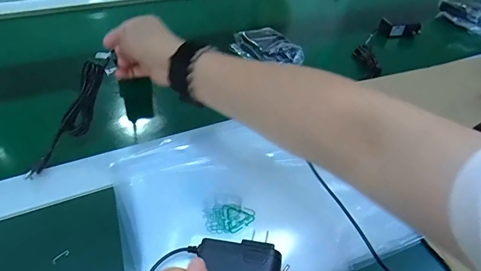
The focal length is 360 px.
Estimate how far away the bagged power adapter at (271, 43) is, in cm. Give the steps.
Edge pixels: (229, 45), (303, 53)
True size ≈ 12.9 cm
Size in pixels = sqrt((303 - 229)^2 + (53 - 45)^2) = 74 px
Distance = focal length * true size / size in pixels = 360 * 12.9 / 74 = 62.8 cm
